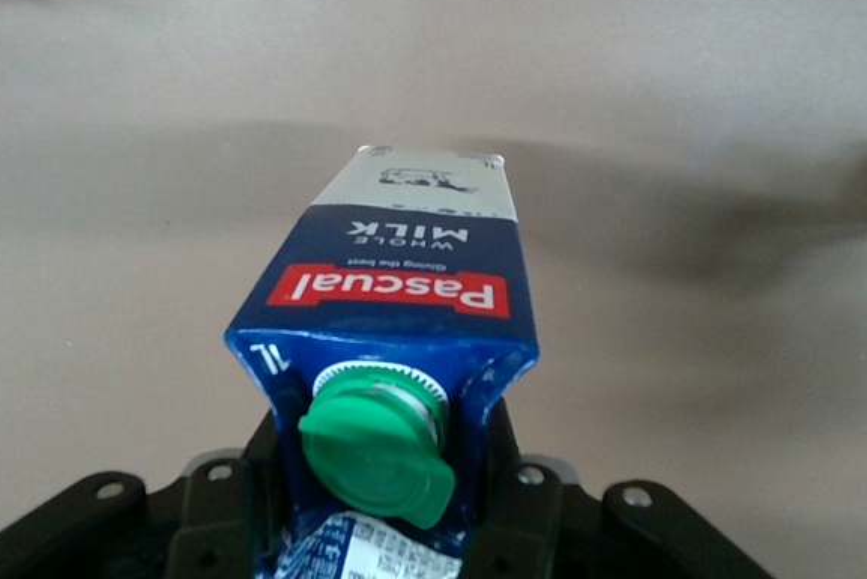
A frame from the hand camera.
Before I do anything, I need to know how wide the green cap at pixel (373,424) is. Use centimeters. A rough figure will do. 3 cm
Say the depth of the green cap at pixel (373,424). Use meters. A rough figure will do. 0.12 m
